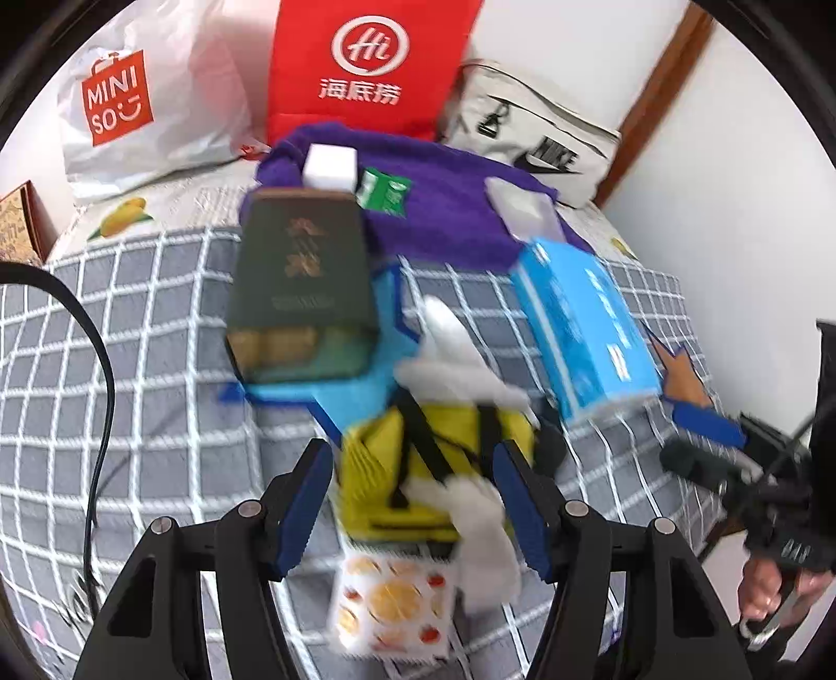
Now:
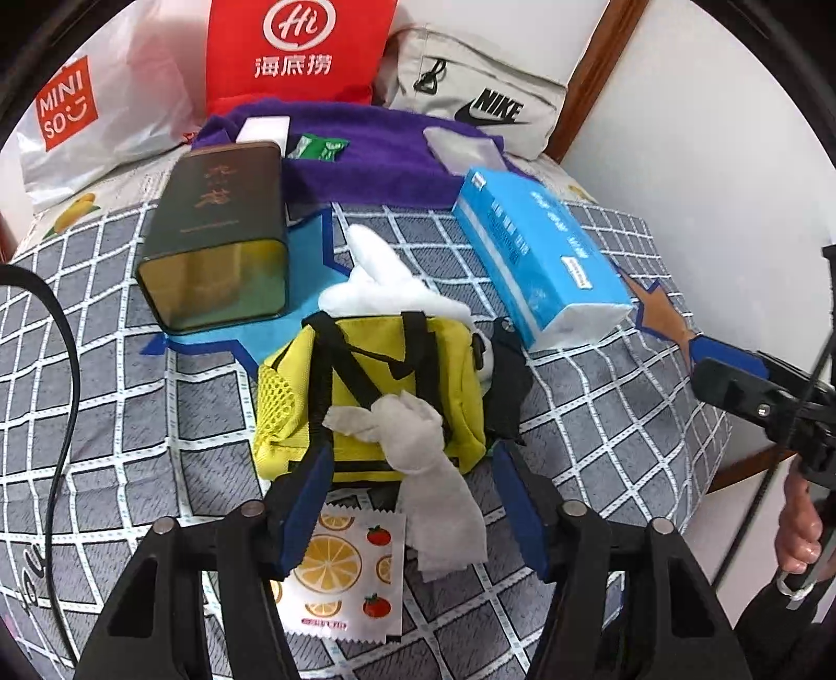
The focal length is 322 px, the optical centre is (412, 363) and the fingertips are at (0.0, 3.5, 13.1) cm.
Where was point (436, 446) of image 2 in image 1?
[496, 519]
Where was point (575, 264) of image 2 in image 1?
[618, 352]
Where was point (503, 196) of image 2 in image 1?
[563, 279]
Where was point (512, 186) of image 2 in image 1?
[571, 263]
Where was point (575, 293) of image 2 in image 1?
[615, 384]
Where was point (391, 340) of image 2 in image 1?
[467, 429]
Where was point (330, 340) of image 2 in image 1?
[415, 424]
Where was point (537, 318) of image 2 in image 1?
[578, 399]
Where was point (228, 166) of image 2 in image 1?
[311, 222]
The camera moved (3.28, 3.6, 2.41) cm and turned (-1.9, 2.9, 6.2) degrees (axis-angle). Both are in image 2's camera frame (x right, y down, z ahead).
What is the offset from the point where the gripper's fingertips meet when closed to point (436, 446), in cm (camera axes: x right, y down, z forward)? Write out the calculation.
Same point in image 1: (496, 519)
Lens distortion: too large to triangulate
Depth by eye ~ 11.8 cm
Right of the camera = (x - centre x) * depth / focal length = (436 - 412) * 11.8 / 322 = 0.9 cm
Down from the camera = (y - centre y) * depth / focal length = (446 - 363) * 11.8 / 322 = 3.0 cm
From the fingertips = (right, down, depth) - fingertips = (0.9, 3.0, 11.8) - (0.0, 3.5, 13.1) = (0.9, -0.5, -1.3) cm
Is that point where the fingertips would close? yes
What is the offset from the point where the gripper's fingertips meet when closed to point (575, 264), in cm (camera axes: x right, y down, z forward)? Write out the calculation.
Same point in image 1: (618, 352)
Lens distortion: too large to triangulate
Depth by eye ~ 18.8 cm
Right of the camera ~ 10.9 cm
Down from the camera ~ -6.6 cm
From the fingertips = (right, down, depth) - fingertips = (10.9, -6.6, 18.8) - (0.0, 3.5, 13.1) = (10.9, -10.1, 5.7) cm
Is that point where the fingertips would close? no
